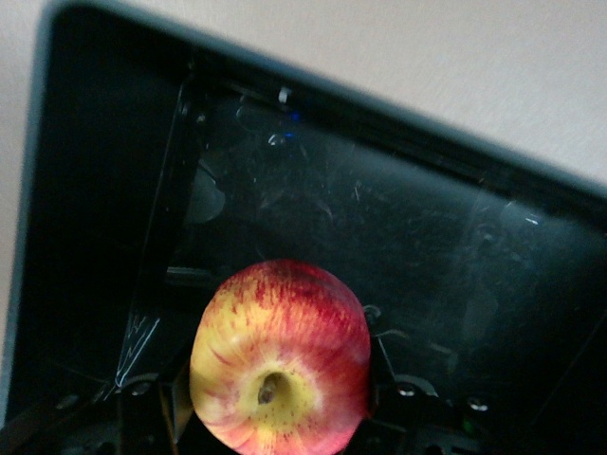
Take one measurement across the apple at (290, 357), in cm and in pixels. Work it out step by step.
Actual span ~ 6.3 cm
Edge pixels: (191, 357), (370, 357)
Span in pixels = 370 - 191 = 179 px
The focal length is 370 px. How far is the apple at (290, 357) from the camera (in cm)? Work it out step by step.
Distance from the camera = focal length * actual span / span in pixels = 370 * 6.3 / 179 = 13.0 cm
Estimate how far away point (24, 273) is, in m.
0.13
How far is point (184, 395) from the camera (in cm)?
13.4
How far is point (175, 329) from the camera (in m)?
0.24
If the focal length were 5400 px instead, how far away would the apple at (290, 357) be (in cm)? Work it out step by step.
Distance from the camera = focal length * actual span / span in pixels = 5400 * 6.3 / 179 = 190.1 cm
